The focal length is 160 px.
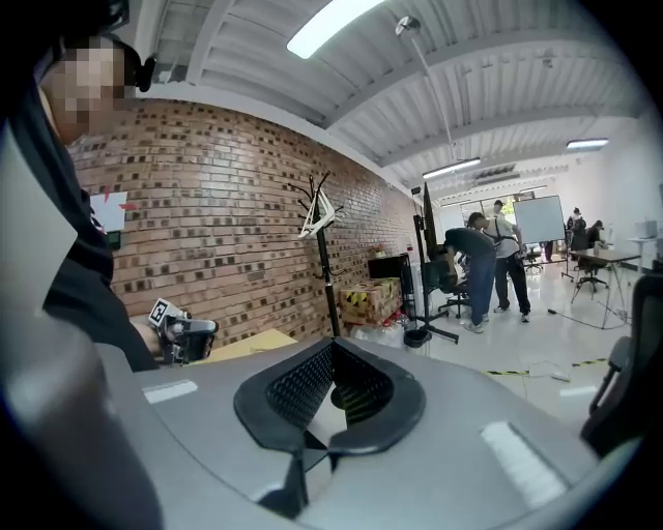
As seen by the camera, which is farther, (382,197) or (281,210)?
(382,197)

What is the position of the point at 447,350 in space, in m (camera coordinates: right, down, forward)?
(1.189, 0.944, 1.312)

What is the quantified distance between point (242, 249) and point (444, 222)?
6.245 metres

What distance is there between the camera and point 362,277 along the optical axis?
1822 mm

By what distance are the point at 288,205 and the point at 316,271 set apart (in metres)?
0.599

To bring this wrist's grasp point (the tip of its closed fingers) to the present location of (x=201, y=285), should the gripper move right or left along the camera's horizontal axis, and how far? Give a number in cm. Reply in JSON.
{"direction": "left", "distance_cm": 73.8}

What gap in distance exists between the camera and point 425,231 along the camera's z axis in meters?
1.620

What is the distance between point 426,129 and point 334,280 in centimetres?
274.4

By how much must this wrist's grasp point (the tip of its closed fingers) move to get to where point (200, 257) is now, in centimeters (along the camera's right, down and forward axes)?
(-75.1, -7.5, 62.4)

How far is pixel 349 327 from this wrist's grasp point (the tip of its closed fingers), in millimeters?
1603

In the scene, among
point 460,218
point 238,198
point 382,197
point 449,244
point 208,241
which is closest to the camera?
point 208,241

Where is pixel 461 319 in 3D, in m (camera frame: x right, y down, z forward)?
(1.796, 0.824, 1.782)

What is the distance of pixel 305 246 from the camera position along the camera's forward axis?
127.7cm

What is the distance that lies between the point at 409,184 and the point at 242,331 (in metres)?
4.788

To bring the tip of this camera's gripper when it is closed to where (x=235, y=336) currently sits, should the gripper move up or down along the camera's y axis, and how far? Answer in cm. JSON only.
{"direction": "down", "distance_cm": 41.4}

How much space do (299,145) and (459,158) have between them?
357.7cm

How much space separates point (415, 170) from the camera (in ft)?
10.620

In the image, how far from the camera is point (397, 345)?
1.249 m

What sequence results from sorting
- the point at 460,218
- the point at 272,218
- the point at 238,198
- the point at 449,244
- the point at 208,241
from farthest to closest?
1. the point at 460,218
2. the point at 449,244
3. the point at 272,218
4. the point at 238,198
5. the point at 208,241

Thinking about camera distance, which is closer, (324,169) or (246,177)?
(246,177)

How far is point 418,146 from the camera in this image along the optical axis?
220.9cm

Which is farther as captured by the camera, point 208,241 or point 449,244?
point 449,244

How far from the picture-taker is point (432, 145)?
2.042 metres

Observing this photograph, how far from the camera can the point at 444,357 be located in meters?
1.220

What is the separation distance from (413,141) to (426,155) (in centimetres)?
65.0

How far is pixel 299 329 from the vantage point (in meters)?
1.155

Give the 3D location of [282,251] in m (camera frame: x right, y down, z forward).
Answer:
(-0.384, -0.075, 1.123)
